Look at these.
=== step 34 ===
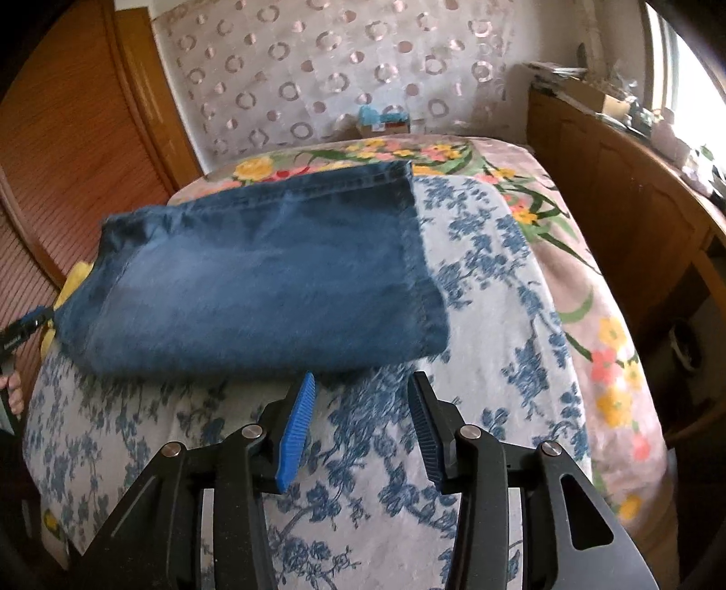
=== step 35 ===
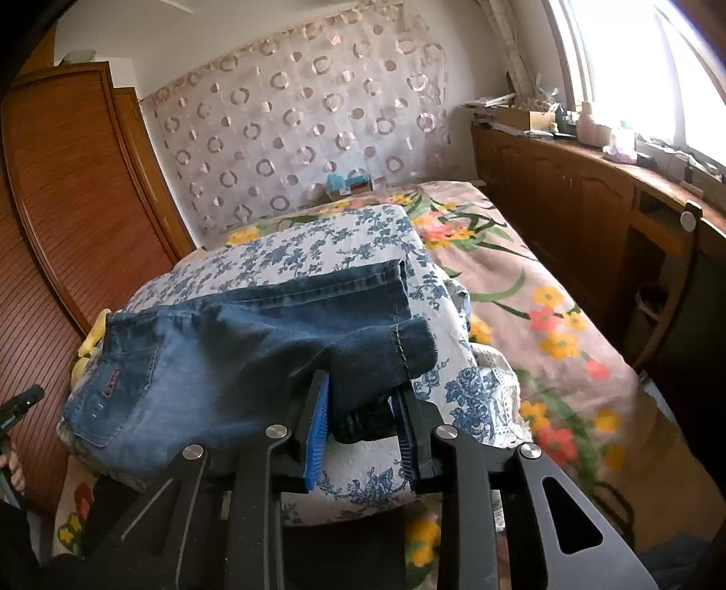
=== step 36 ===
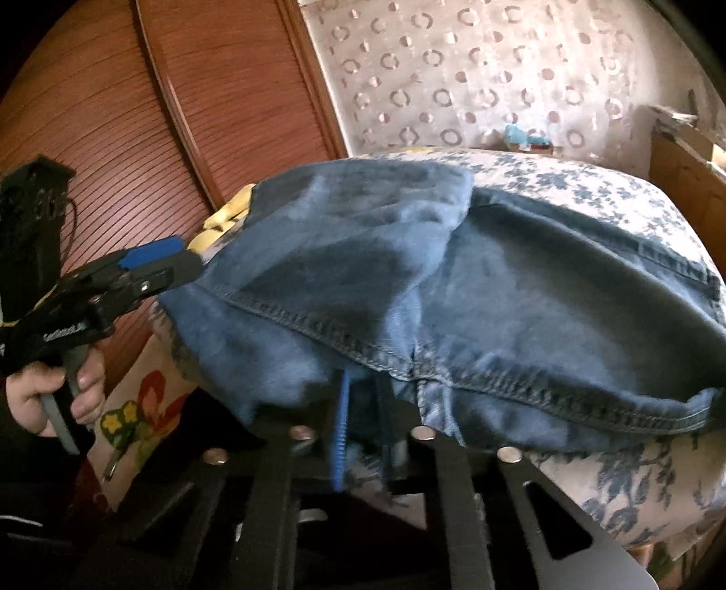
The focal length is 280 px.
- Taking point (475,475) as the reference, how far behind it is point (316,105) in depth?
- Subtracting the depth of point (475,475) from that of point (316,105) gives 106 centimetres.
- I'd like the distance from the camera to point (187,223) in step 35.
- Point (187,223) in step 35 sits 217 centimetres from the camera.
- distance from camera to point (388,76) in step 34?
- The photo places point (388,76) in step 34 at a depth of 136 centimetres.
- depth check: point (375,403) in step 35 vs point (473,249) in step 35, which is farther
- Checking point (375,403) in step 35 against point (473,249) in step 35, the farther from the camera turns out to be point (473,249) in step 35.
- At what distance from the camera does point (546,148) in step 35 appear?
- Seen from the camera, point (546,148) in step 35 lies at a depth of 101 centimetres.
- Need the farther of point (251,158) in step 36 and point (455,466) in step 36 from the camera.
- Measured from the camera, the farther of point (251,158) in step 36 and point (455,466) in step 36 is point (251,158) in step 36.
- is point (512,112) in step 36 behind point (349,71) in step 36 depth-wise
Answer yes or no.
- no
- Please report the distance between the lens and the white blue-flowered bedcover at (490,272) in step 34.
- Looking through the camera, the white blue-flowered bedcover at (490,272) in step 34 is about 20 centimetres away.
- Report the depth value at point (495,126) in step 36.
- Looking through the camera, point (495,126) in step 36 is about 155 centimetres away.
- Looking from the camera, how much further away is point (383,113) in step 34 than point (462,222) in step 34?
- Point (383,113) in step 34 is more remote from the camera than point (462,222) in step 34 by 133 centimetres.
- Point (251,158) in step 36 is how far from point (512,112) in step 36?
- The estimated distance from point (251,158) in step 36 to point (512,112) in step 36 is 173 centimetres.
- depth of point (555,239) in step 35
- Looking through the camera, point (555,239) in step 35 is about 118 centimetres away.
